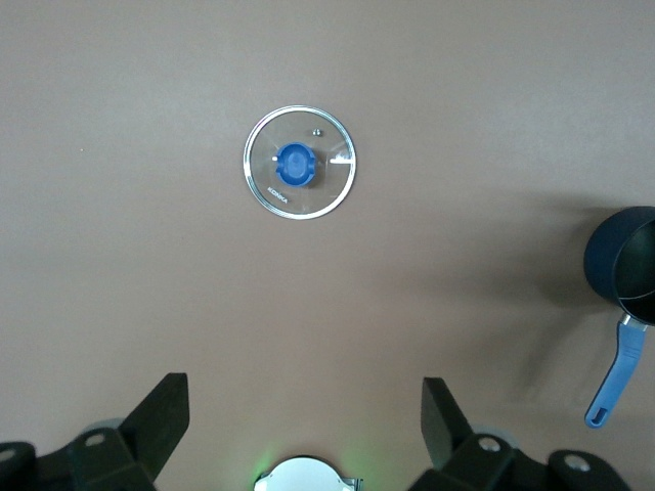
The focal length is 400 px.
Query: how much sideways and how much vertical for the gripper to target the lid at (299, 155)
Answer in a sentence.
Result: I'd say 3.4 cm to the left and 15.8 cm up.
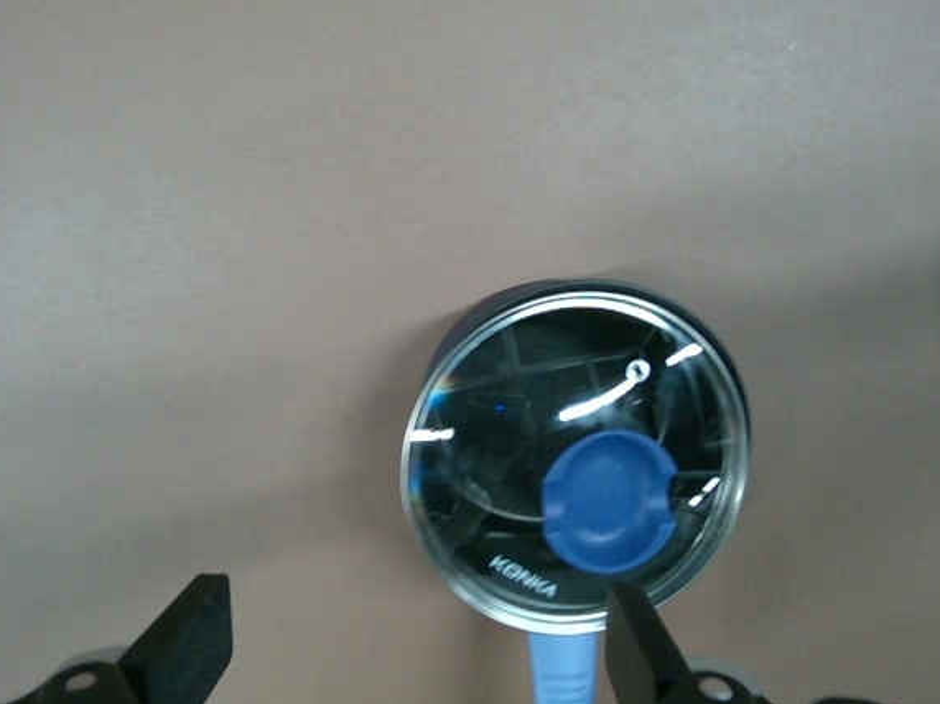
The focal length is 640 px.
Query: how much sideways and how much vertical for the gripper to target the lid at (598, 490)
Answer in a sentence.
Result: I'd say 6.8 cm to the right and 0.5 cm up.
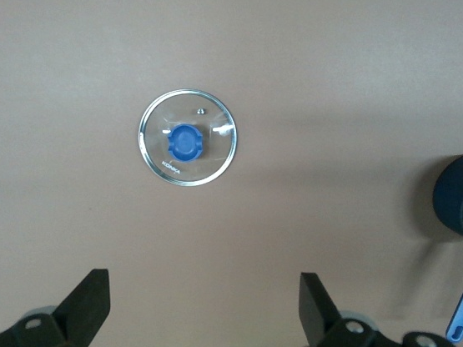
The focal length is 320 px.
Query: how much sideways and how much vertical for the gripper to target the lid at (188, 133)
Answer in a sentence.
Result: I'd say 5.0 cm to the left and 8.7 cm up.
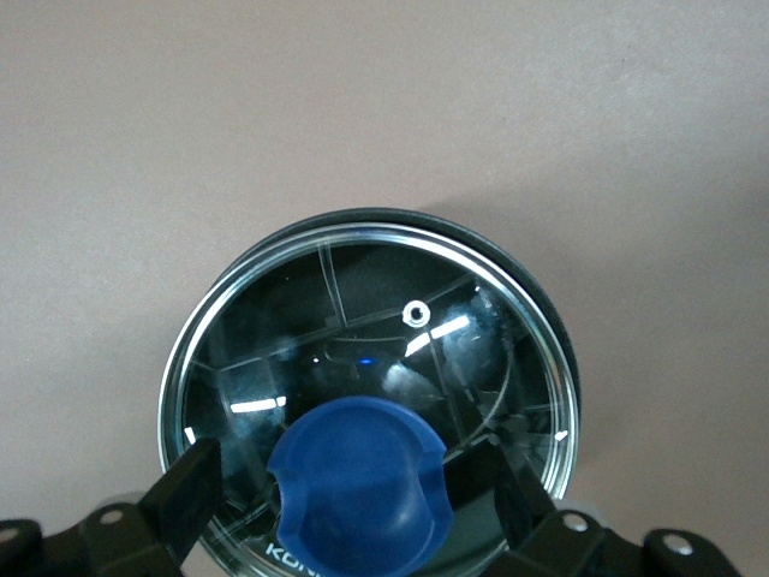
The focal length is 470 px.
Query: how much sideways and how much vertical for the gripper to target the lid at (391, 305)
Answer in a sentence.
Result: I'd say 1.1 cm to the right and 5.4 cm up.
